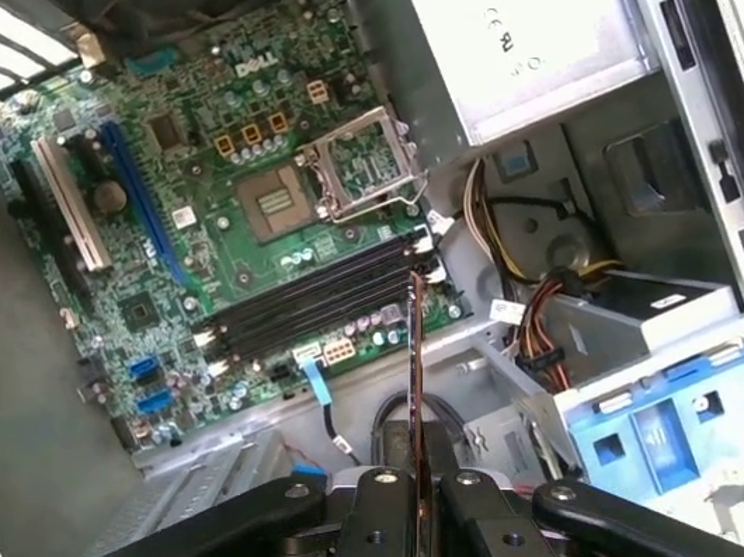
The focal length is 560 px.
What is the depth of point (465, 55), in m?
0.21
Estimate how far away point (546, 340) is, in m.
0.35
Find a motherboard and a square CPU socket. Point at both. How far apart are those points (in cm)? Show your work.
Motherboard: pixel (214, 191), depth: about 35.6 cm
Square CPU socket: pixel (273, 198), depth: about 35.6 cm
Offset in the image plane: about 3.8 cm
Depth offset = 35.6 - 35.6 = 0.0 cm
Total distance = sqrt(offset in the image plane^2 + depth offset^2) = sqrt(3.8^2 + 0.0^2) = 3.8 cm
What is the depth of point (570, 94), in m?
0.22
